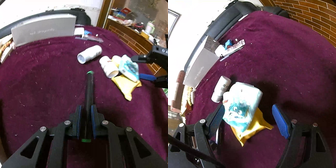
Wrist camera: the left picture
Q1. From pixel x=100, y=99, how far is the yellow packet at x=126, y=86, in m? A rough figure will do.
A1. around 0.07 m

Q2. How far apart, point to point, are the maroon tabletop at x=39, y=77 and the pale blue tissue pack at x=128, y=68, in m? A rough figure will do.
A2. around 0.21 m

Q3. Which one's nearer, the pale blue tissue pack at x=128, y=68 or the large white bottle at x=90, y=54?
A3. the pale blue tissue pack

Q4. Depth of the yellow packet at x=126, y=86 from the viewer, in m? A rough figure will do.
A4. around 0.17 m

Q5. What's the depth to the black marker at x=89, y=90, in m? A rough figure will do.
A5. around 0.15 m

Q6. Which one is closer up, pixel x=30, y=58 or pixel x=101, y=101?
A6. pixel x=101, y=101

